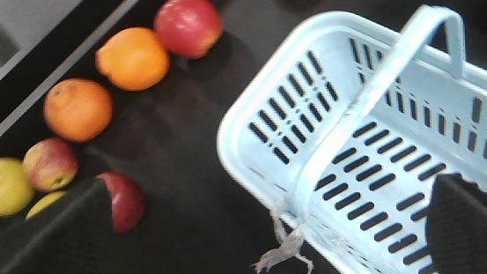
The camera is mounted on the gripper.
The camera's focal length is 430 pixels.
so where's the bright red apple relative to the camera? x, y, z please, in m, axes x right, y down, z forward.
[-0.116, -0.099, 0.608]
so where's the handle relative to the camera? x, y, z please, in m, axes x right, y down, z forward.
[0.097, -0.047, 0.278]
